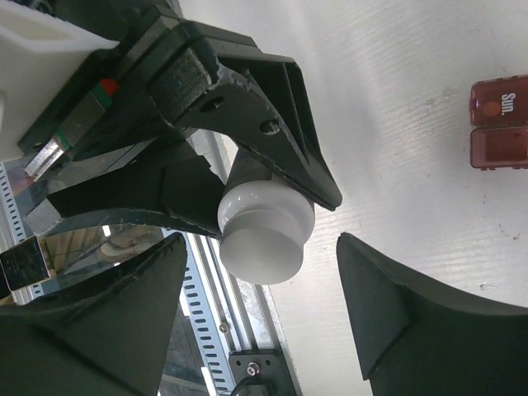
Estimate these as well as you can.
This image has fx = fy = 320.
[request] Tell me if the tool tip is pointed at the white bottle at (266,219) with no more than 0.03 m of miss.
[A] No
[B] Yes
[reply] B
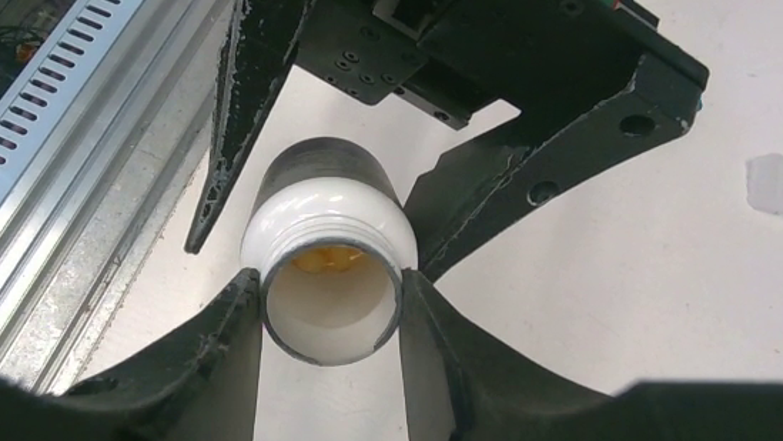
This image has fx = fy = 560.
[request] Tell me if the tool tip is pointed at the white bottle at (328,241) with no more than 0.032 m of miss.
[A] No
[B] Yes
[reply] B
